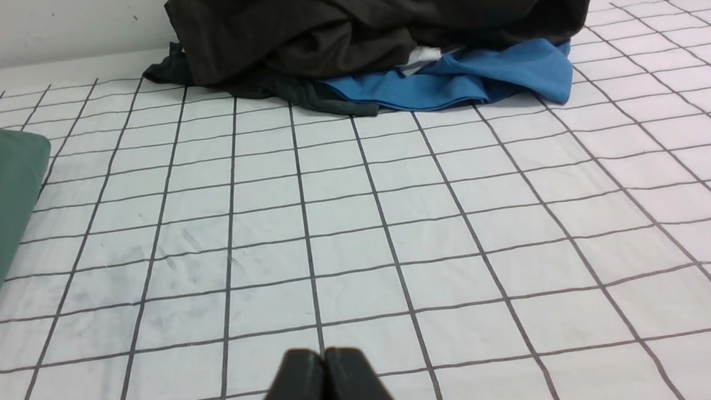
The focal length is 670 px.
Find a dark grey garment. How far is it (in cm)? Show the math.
Pixel: (376, 1)
Edge pixels: (167, 14), (587, 14)
Size in the image = 587 − 167 = 420 px
Physical size ≈ 36.2 cm
Depth = focal length × physical size / size in the image = 670 × 36.2 / 420 = 57.7 cm
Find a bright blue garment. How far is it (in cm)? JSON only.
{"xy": [458, 80], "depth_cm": 52.8}
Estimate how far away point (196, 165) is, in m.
0.505
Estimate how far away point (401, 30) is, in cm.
55.4
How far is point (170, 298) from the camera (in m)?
0.374
